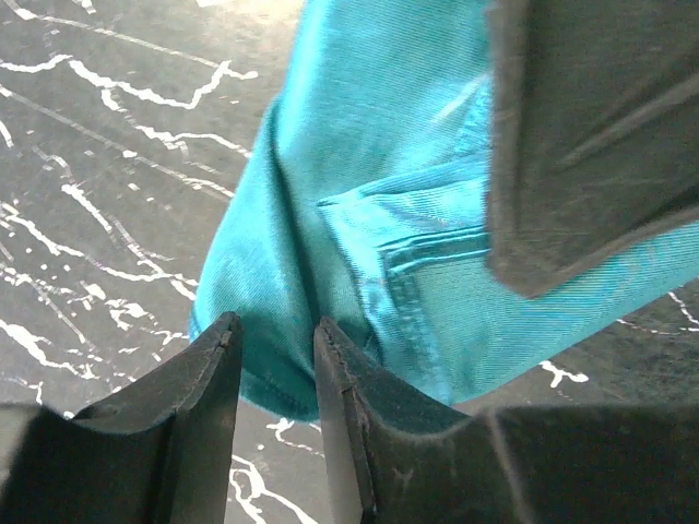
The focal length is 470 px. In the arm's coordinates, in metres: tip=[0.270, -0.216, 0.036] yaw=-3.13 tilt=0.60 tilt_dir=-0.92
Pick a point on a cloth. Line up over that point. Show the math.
Cloth: pixel (351, 239)
Going straight down, the gripper lands at: (275, 322)
Offset right in the picture ~ 0.020 m
Offset up in the picture ~ 0.028 m
Picture right, in the arm's axes = (cos(yaw), sin(yaw)) = (cos(-3.13), sin(-3.13)) = (-1.000, -0.012)
Picture up, in the arm's axes = (-sin(yaw), cos(yaw)) = (0.012, -1.000)
Move = offset right * picture right + offset up * picture up = 0.020 * (-1.000, -0.012) + 0.028 * (0.012, -1.000) = (-0.020, -0.028) m
Target = tip + move = (0.270, -0.216) + (-0.020, -0.028) = (0.250, -0.244) m
Length of the move = sqrt((-0.020)**2 + (-0.028)**2) = 0.034 m
Lined up already (within 0.02 m)? 0.034 >= 0.02, so no
